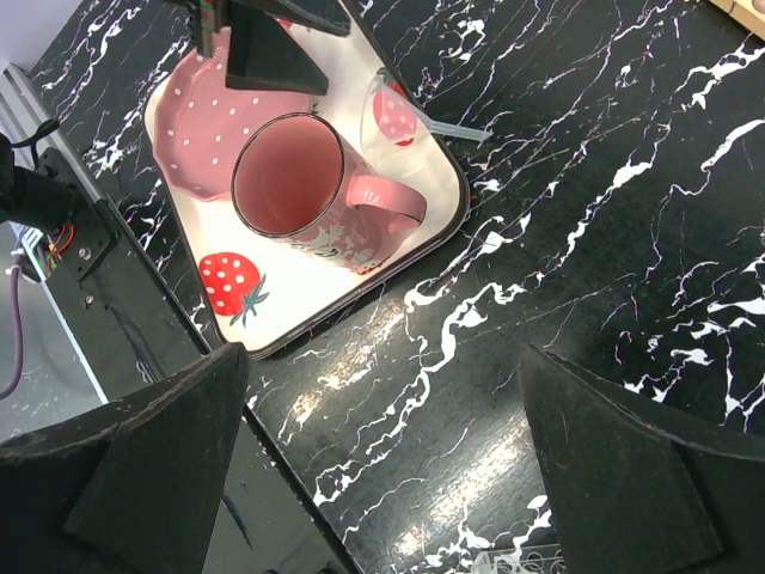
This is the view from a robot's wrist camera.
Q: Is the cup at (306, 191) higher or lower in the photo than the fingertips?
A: higher
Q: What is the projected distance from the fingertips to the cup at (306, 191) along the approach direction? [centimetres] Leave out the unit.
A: 20.8
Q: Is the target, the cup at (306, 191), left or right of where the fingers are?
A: left
